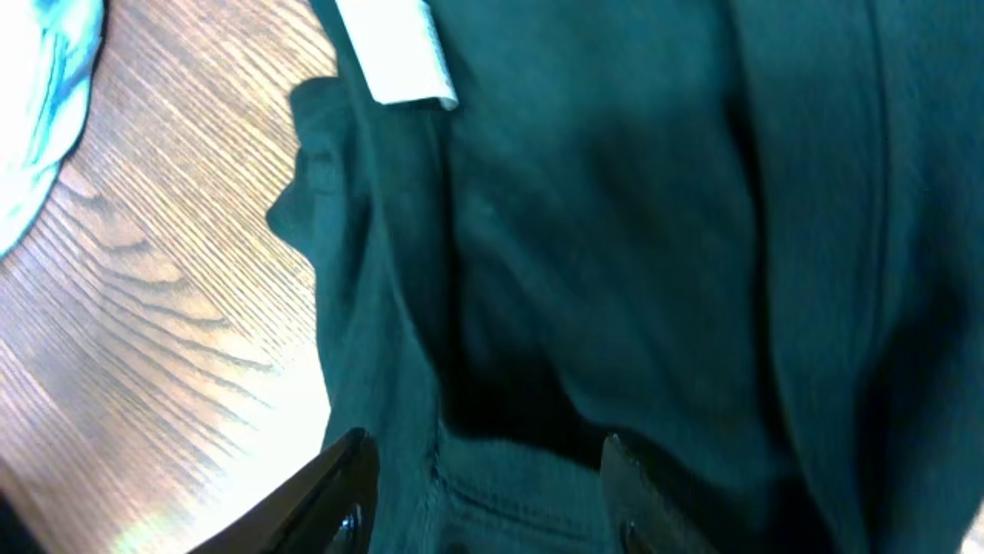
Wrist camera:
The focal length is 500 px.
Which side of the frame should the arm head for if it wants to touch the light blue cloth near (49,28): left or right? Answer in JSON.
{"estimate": "left"}
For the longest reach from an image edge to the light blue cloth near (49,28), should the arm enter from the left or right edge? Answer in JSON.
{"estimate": "right"}
